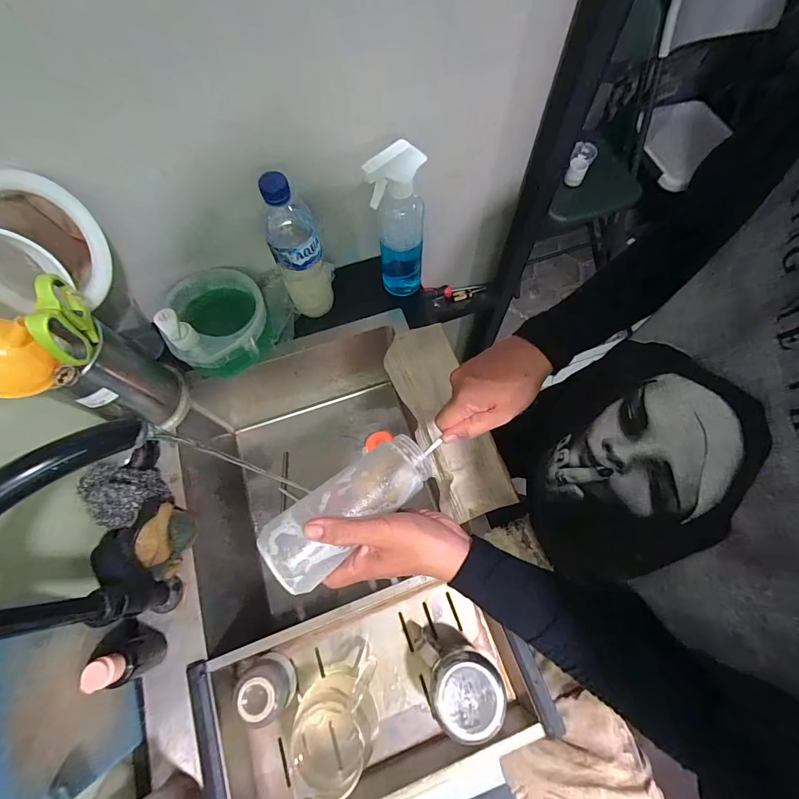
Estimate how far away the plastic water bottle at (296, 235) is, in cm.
51.0
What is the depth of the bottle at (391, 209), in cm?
51.5
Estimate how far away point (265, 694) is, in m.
0.424
